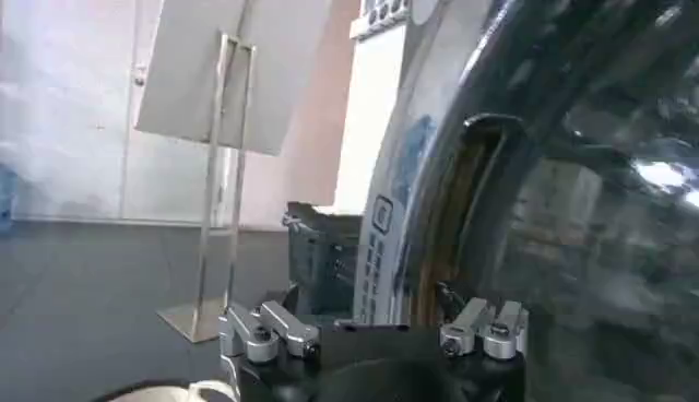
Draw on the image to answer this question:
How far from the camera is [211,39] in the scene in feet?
3.85

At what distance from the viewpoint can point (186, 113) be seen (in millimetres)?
1202
